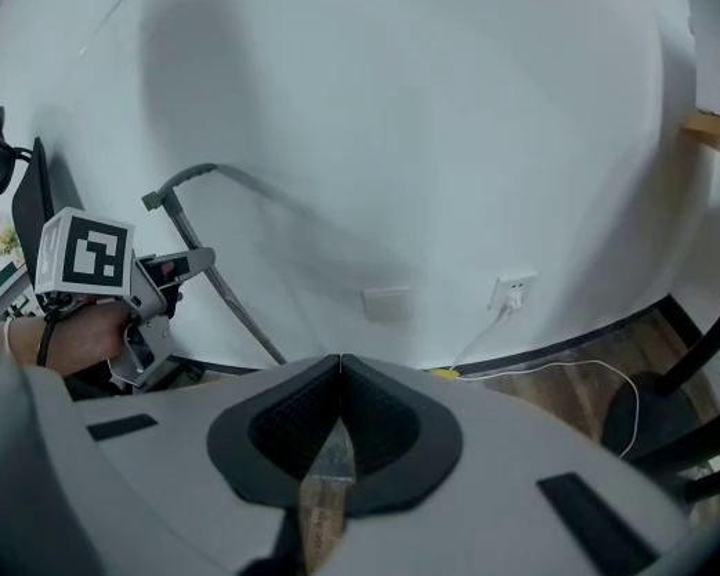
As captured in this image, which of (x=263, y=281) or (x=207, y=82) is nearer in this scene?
(x=207, y=82)

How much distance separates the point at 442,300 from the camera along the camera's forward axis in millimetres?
384

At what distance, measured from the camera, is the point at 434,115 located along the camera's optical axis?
0.185 m

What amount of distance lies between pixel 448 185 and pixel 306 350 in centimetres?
47.3

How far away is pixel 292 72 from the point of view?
0.501ft

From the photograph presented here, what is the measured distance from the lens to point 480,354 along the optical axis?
1.678ft

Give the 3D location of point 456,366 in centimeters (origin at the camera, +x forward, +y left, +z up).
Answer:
(54.6, -26.5, -22.0)

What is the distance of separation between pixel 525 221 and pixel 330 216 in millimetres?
301

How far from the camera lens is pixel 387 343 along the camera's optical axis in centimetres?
47.8

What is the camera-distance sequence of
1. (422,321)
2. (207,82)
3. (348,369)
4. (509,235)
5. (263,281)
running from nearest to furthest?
1. (348,369)
2. (207,82)
3. (509,235)
4. (263,281)
5. (422,321)

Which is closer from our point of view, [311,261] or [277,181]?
[277,181]

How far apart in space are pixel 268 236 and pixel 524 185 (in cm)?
39.4

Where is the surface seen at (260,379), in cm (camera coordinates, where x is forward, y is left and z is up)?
(8.0, 4.1, -3.9)

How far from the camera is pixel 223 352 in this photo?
58.4 centimetres

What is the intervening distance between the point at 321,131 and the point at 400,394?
10.46 inches

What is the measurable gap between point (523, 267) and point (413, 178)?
0.862ft

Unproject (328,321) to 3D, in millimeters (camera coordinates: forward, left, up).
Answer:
(437, 66, -71)

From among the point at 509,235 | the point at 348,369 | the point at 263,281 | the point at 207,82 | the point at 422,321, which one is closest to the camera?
the point at 348,369

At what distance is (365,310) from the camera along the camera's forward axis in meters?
0.407

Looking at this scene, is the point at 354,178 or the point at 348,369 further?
the point at 354,178

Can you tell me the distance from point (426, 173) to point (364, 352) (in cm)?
41.7

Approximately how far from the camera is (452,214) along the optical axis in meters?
0.271

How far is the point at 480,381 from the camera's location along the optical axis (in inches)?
21.89
